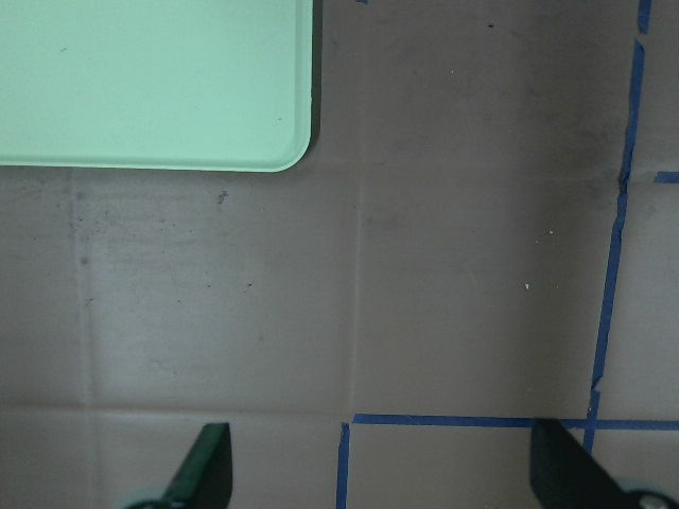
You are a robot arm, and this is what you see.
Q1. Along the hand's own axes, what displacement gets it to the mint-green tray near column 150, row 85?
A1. 0.174 m left / 0.174 m up / 0.268 m forward

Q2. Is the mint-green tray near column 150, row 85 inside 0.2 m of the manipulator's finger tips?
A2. nope

